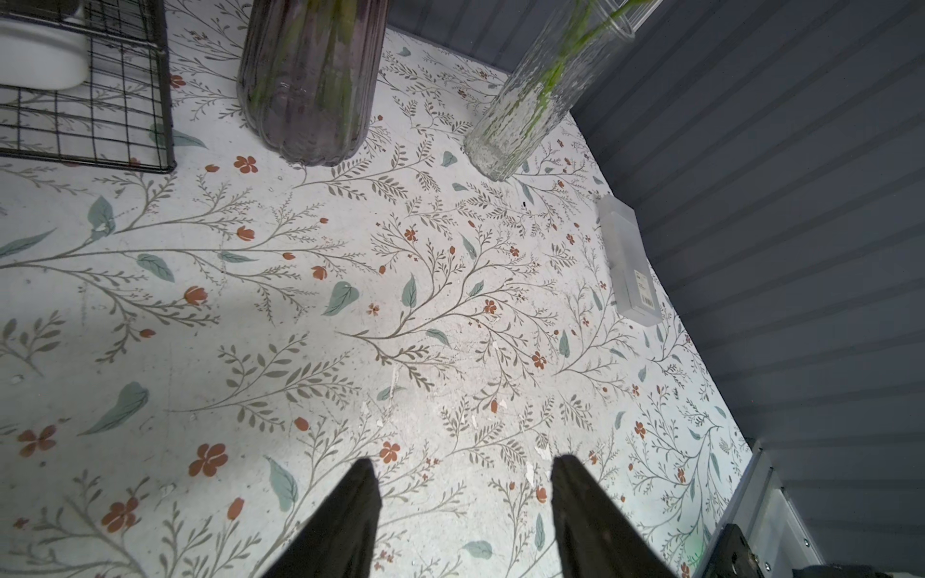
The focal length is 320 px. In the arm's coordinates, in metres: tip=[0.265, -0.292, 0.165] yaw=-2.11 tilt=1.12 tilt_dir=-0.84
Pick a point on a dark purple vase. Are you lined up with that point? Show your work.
Dark purple vase: pixel (313, 46)
Spot straight below the gripper: (339, 490)
Offset right in the picture ≈ -0.087 m
Offset up in the picture ≈ 0.238 m
Picture right, in the arm's axes = (cos(yaw), sin(yaw)) = (cos(-2.11), sin(-2.11)) = (-0.513, -0.858)
Picture up, in the arm's axes = (-sin(yaw), cos(yaw)) = (0.858, -0.513)
Move = offset right × picture right + offset up × picture up = -0.087 × (-0.513, -0.858) + 0.238 × (0.858, -0.513) = (0.249, -0.047) m
New position = tip + move = (0.265, -0.292) + (0.249, -0.047) = (0.514, -0.339) m
Length of the move = √(0.249² + (-0.047)²) = 0.253 m
Lined up (within 0.02 m)? 0.253 ≥ 0.02, so no
